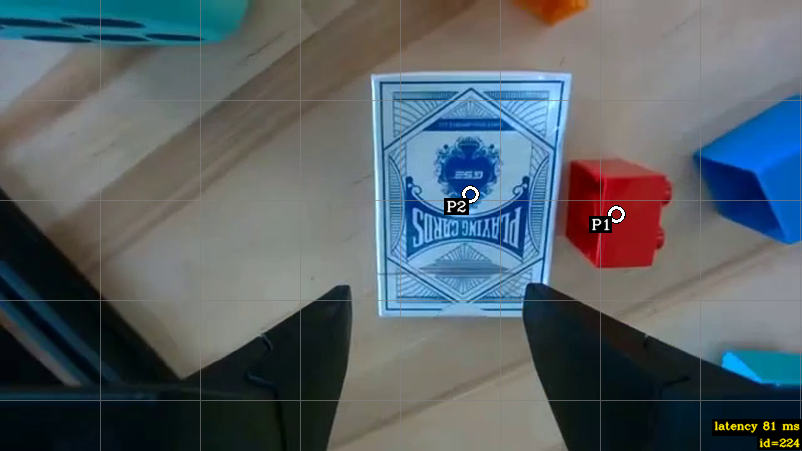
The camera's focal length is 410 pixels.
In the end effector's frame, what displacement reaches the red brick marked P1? Move the gripper 6.0 cm right, 1.5 cm up and 3.0 cm forward.
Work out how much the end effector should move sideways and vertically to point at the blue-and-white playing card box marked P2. Shift 1.3 cm right and 1.8 cm up.
